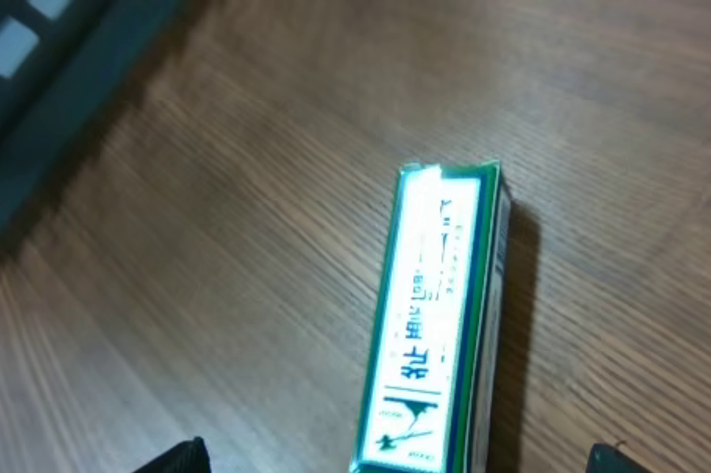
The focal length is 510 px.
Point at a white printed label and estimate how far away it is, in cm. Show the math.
Pixel: (406, 440)
Edge pixels: (402, 469), (443, 179)
Apparent size = sqrt((443 - 402)**2 + (469 - 179)**2) = 293 px
Physical size ~ 8.2 cm
Depth = focal length * physical size / apparent size = 510 * 8.2 / 293 = 14.3 cm
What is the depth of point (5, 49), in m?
0.24
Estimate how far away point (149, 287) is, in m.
0.23
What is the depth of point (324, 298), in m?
0.19
